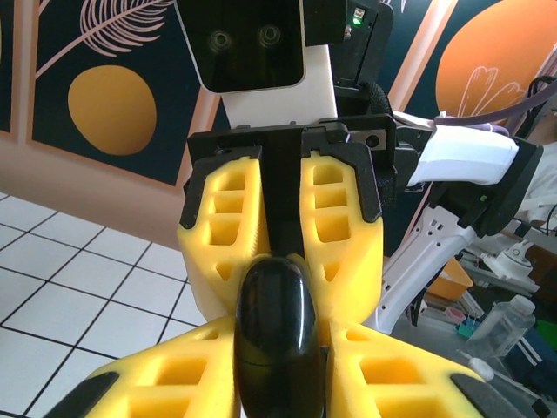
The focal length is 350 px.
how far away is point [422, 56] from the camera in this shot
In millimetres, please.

Roughly 639 millimetres from the viewpoint.

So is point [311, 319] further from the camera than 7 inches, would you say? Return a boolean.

false

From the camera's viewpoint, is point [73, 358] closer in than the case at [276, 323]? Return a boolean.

false

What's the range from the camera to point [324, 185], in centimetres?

I'd say 12.0 centimetres.

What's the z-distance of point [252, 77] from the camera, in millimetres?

133 millimetres.

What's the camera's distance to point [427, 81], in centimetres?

Maybe 65.7 centimetres.

